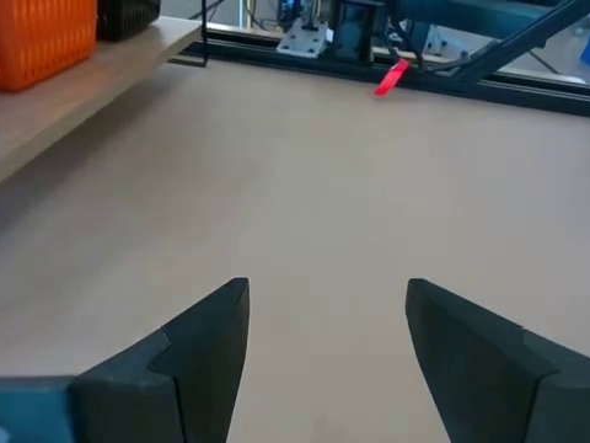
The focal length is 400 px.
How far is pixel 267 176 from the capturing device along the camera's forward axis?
33.3 centimetres

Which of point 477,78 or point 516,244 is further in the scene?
point 477,78

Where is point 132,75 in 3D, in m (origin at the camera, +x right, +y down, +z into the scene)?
(-0.133, -0.119, 0.324)

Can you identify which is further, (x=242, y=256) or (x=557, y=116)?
(x=557, y=116)

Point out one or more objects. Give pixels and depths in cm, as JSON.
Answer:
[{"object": "small red scrap", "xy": [389, 78], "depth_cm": 48.8}]

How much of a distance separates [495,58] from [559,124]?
4.53 inches

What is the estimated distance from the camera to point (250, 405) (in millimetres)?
179

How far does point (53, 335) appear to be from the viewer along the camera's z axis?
0.196 metres

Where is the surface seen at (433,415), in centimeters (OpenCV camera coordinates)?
(6.5, 9.1, 18.5)

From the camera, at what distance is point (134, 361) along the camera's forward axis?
0.202 ft

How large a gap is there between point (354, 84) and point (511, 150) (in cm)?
20.7

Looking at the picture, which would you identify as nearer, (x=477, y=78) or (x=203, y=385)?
(x=203, y=385)

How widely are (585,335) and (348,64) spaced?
1.278ft

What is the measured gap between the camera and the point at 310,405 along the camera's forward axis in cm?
18.3

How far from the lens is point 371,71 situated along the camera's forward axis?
1.658 ft

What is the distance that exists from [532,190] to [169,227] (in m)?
0.319

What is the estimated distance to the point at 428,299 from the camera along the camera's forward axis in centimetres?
9.1

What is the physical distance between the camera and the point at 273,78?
0.505 m
